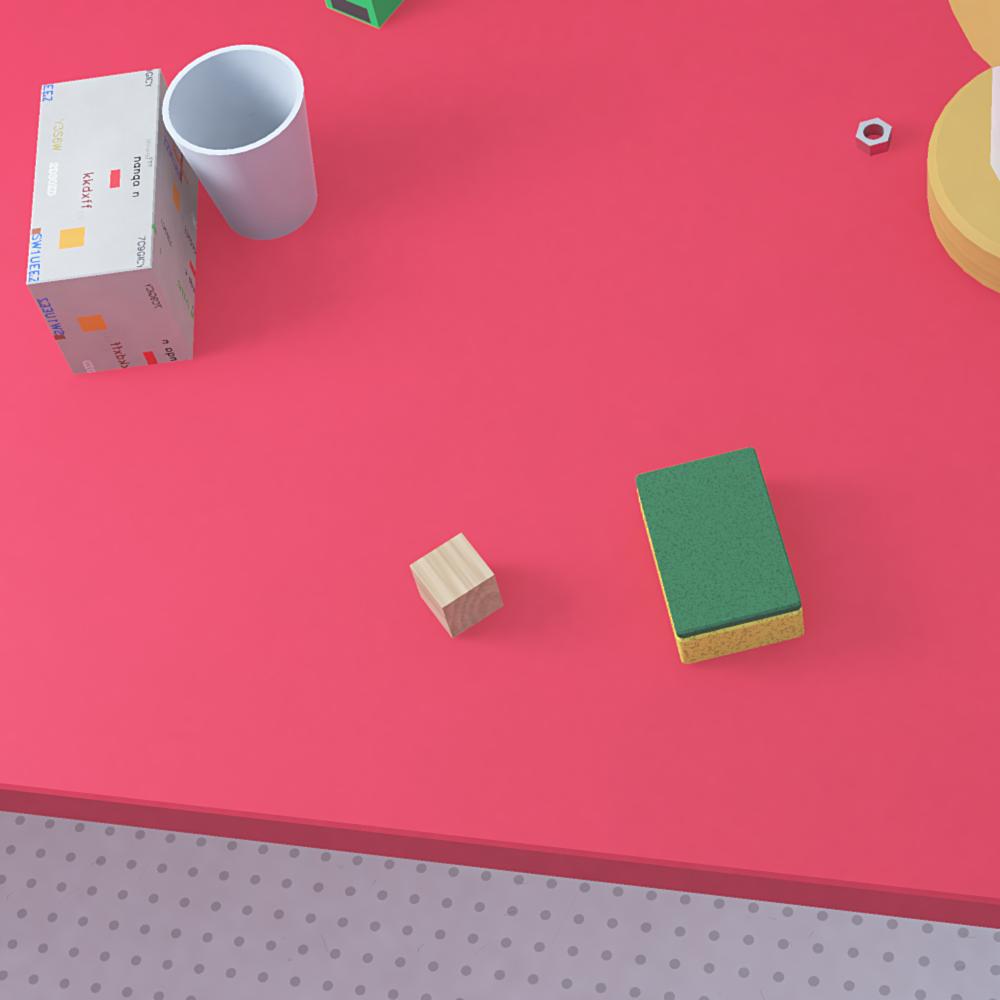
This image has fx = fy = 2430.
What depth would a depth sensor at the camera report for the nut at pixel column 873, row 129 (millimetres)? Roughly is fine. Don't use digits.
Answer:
One thousand two hundred twenty-seven millimetres.
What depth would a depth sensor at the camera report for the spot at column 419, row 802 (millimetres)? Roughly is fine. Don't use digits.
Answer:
One thousand sixty-eight millimetres.
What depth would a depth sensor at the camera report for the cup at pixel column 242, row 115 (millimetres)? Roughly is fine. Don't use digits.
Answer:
One thousand two hundred fifty-one millimetres.
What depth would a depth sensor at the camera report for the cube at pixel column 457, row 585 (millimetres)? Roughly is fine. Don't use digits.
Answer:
One thousand ninety-two millimetres.
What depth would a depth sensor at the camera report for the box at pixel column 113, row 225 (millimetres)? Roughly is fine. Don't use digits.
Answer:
One thousand one hundred seventy-five millimetres.
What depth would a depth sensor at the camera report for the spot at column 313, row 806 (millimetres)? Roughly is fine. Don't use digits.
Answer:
One thousand seventy-five millimetres.
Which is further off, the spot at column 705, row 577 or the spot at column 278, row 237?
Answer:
The spot at column 278, row 237.
